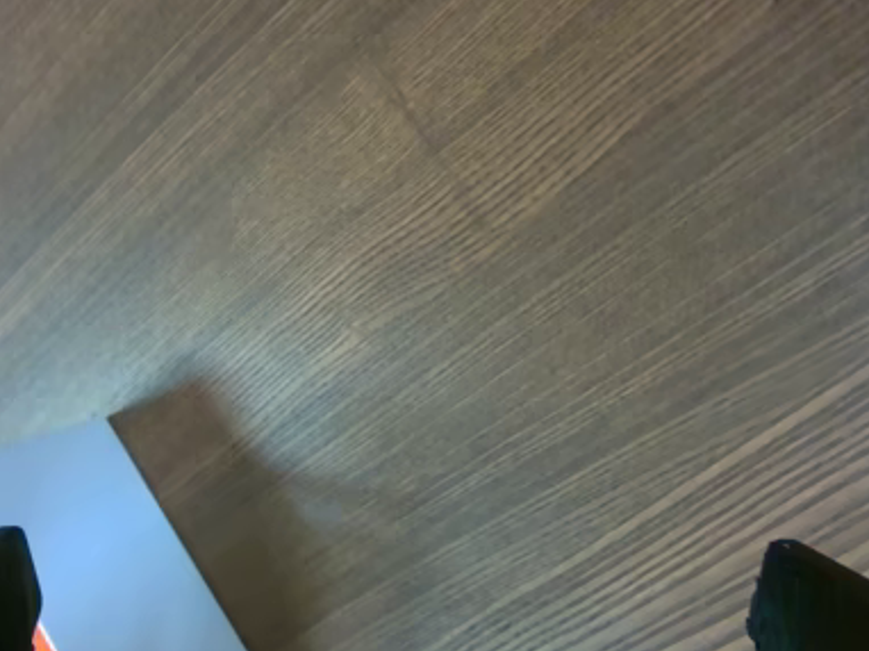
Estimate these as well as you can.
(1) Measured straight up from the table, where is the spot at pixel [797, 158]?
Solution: It's 0.0 cm up.
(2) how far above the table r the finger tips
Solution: The drop is 21.5 cm.
